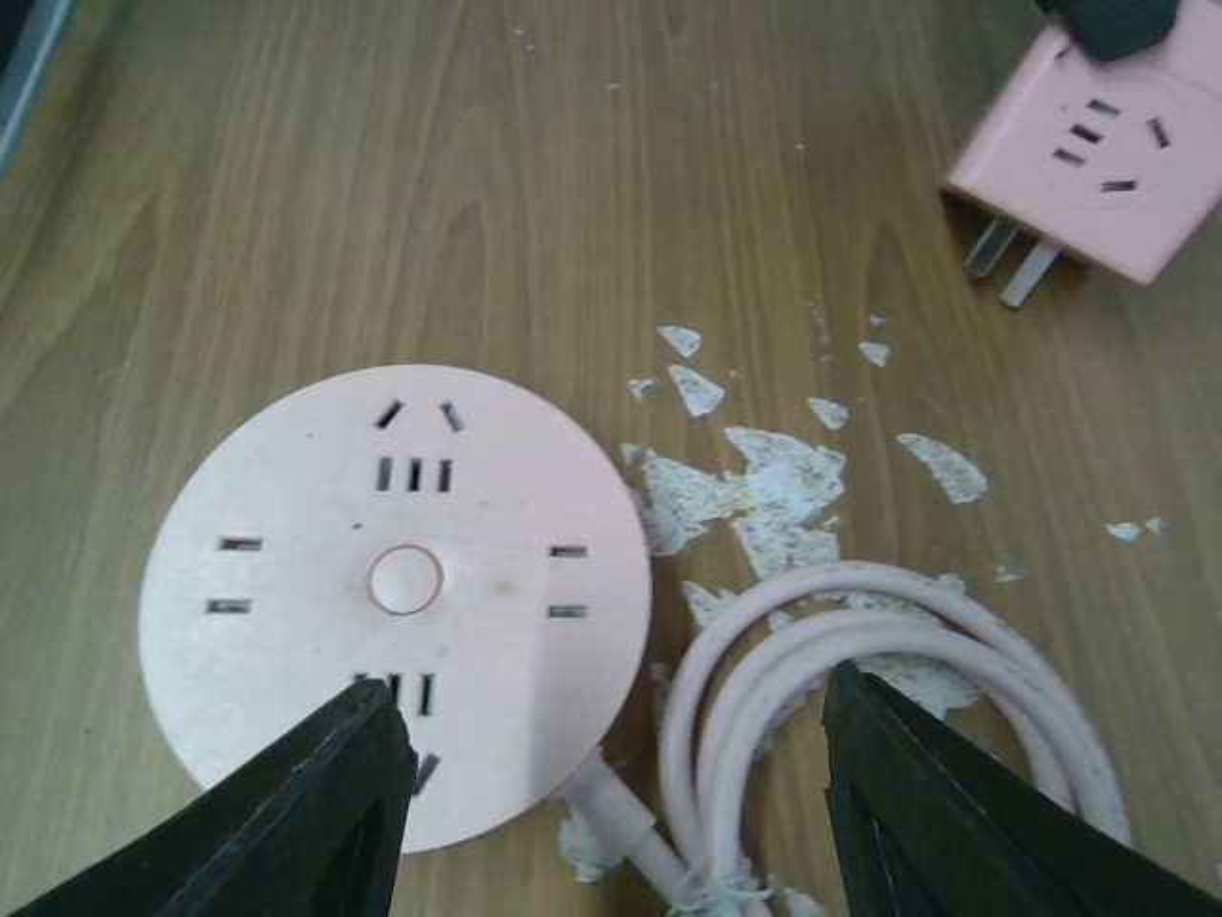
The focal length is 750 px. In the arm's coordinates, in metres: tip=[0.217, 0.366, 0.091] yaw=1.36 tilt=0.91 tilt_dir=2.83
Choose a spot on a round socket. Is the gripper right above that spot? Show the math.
Round socket: pixel (403, 575)
Spot straight below the gripper: (584, 751)
Gap right in the picture ≈ -0.037 m
Gap up in the picture ≈ 0.033 m
Picture right, in the arm's axes = (cos(yaw), sin(yaw)) = (cos(1.36), sin(1.36)) = (0.209, 0.978)
Picture up, in the arm's axes = (-sin(yaw), cos(yaw)) = (-0.978, 0.209)
Move = gap right * picture right + gap up * picture up = -0.037 * (0.209, 0.978) + 0.033 * (-0.978, 0.209) = (-0.040, -0.029) m
Goal = tip + move = (0.217, 0.366) + (-0.040, -0.029) = (0.177, 0.337) m
Distance to move = sqrt((-0.040)^2 + (-0.029)^2) = 0.049 m
Lined up (within 0.02 m)? 0.049 >= 0.02, so no
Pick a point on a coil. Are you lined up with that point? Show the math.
Coil: pixel (913, 637)
Spot straight below the gripper: (584, 751)
Gap right in the picture ≈ 0.078 m
Gap up in the picture ≈ 0.026 m
Picture right, in the arm's axes = (cos(yaw), sin(yaw)) = (cos(1.36), sin(1.36)) = (0.209, 0.978)
Picture up, in the arm's axes = (-sin(yaw), cos(yaw)) = (-0.978, 0.209)
Move = gap right * picture right + gap up * picture up = 0.078 * (0.209, 0.978) + 0.026 * (-0.978, 0.209) = (-0.009, 0.082) m
Goal = tip + move = (0.217, 0.366) + (-0.009, 0.082) = (0.208, 0.448) m
Distance to move = sqrt((-0.009)^2 + 0.082^2) = 0.082 m
Lined up (within 0.02 m)? 0.082 >= 0.02, so no
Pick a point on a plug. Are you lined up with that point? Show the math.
Plug: pixel (1098, 155)
Spot straight below the gripper: (584, 751)
Gap right in the picture ≈ 0.127 m
Gap up in the picture ≈ 0.139 m
Picture right, in the arm's axes = (cos(yaw), sin(yaw)) = (cos(1.36), sin(1.36)) = (0.209, 0.978)
Picture up, in the arm's axes = (-sin(yaw), cos(yaw)) = (-0.978, 0.209)
Move = gap right * picture right + gap up * picture up = 0.127 * (0.209, 0.978) + 0.139 * (-0.978, 0.209) = (-0.109, 0.153) m
Goal = tip + move = (0.217, 0.366) + (-0.109, 0.153) = (0.108, 0.519) m
Distance to move = sqrt((-0.109)^2 + 0.153^2) = 0.188 m
Lined up (within 0.02 m)? 0.188 >= 0.02, so no
